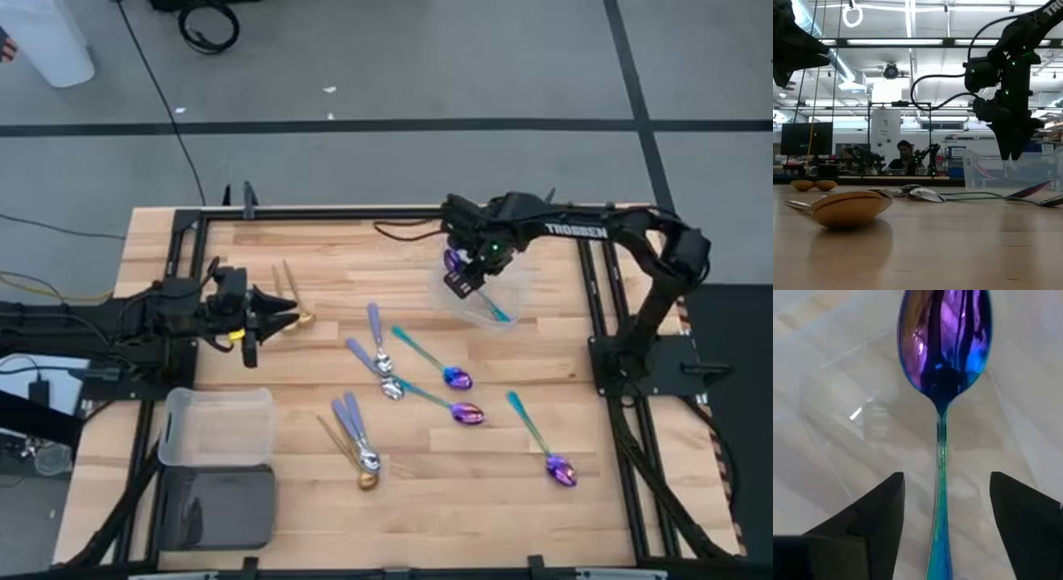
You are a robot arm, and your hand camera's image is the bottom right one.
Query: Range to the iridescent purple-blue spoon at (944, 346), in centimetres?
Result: About 11 cm.
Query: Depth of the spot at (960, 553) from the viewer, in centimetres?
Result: It's 19 cm away.
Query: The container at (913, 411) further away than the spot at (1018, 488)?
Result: Yes.
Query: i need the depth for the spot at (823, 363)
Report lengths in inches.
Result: 6 in, roughly.
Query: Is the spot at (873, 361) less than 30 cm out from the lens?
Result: Yes.
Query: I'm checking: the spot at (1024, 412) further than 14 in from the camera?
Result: No.
